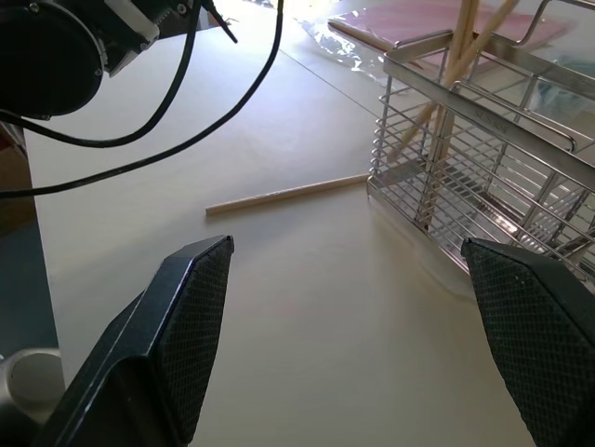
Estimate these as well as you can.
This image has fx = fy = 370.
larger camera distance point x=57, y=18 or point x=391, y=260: point x=391, y=260
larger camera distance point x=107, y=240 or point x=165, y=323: point x=107, y=240
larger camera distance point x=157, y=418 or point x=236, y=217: point x=236, y=217
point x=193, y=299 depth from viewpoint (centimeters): 7.0
